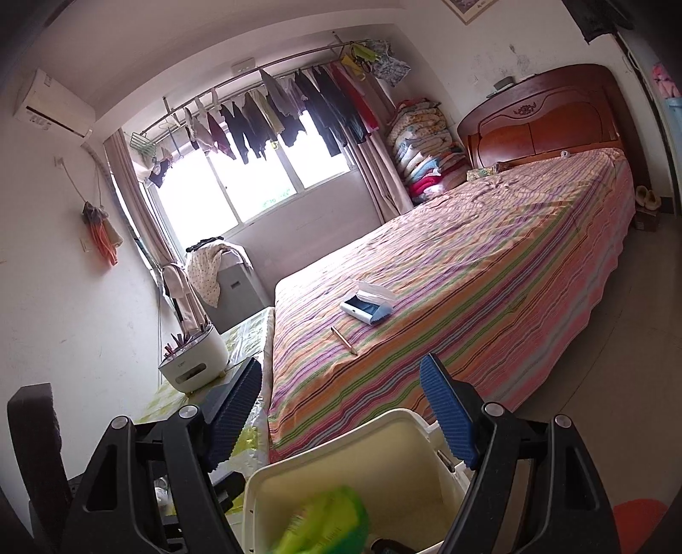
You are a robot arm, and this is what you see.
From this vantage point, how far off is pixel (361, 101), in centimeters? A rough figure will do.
212 cm
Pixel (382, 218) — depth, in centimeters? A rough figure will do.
292 cm
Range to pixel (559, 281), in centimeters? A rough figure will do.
48 cm
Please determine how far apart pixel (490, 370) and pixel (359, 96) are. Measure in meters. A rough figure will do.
2.68 m
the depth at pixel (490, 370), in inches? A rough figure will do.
18 in
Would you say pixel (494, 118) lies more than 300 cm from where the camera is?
No
